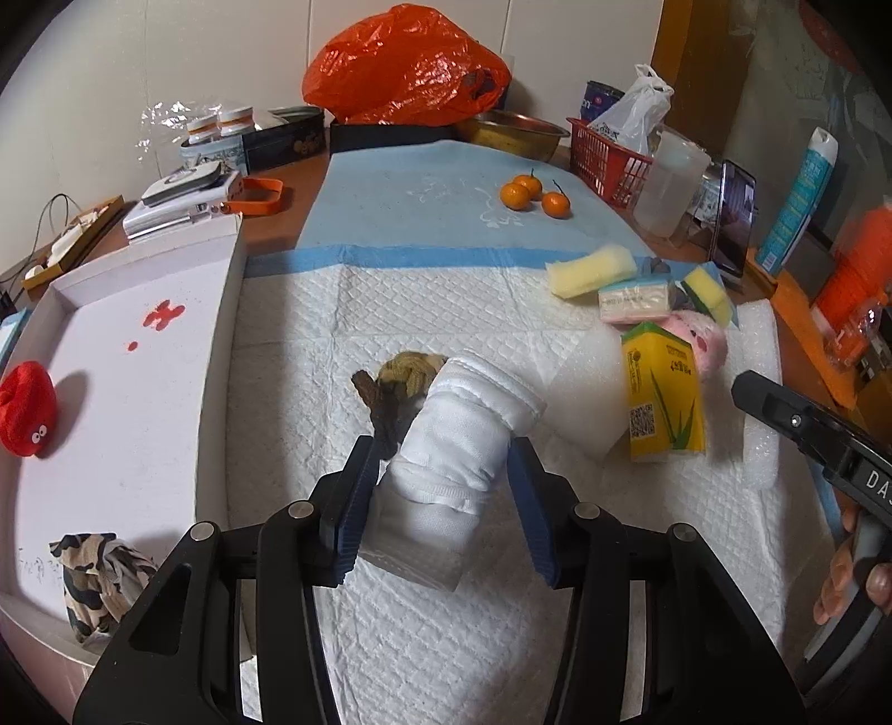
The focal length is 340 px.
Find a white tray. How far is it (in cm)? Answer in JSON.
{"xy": [159, 388], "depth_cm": 16.3}
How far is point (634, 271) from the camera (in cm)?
21.3
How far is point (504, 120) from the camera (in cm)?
49.9
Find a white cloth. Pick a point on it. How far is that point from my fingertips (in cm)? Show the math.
Where the fingertips would meet: pixel (441, 454), depth ≈ 13.1 cm
White cloth: pixel (425, 510), depth ≈ 10.2 cm
Forward = object depth - fingertip depth = 10.2 - 13.1 = -2.9 cm
Right of the fingertips ≈ -0.5 cm
Down from the fingertips ≈ 1.1 cm
Distance = √(forward² + right² + down²) = √((-2.9)² + (-0.5)² + 1.1²) = 3.1 cm
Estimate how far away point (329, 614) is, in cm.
11.1
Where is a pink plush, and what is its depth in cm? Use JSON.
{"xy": [695, 328], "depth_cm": 19.2}
